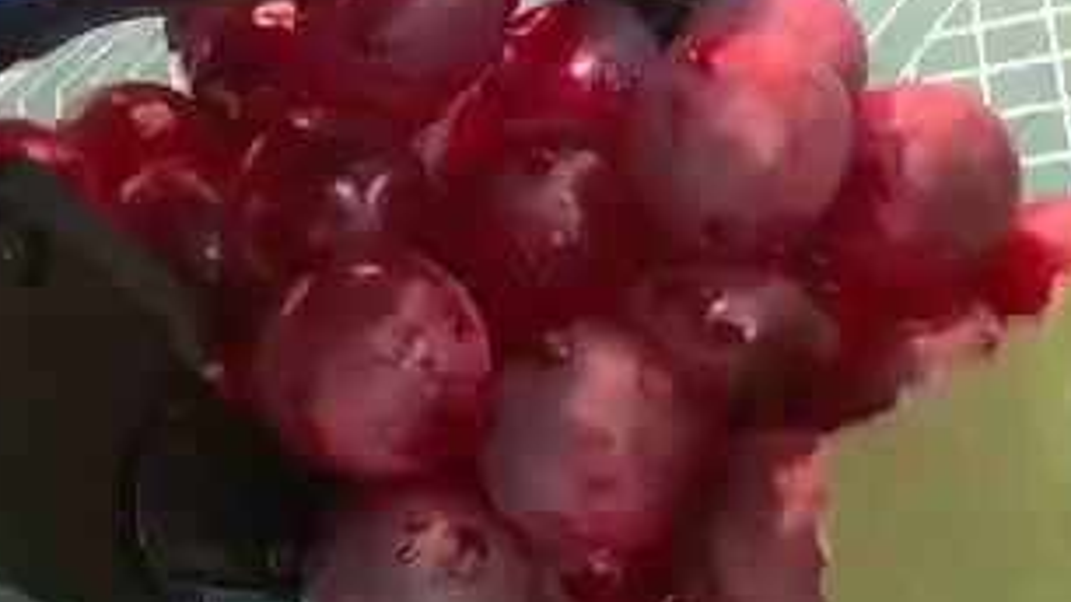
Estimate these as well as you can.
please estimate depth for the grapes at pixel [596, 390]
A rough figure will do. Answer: 0.11 meters
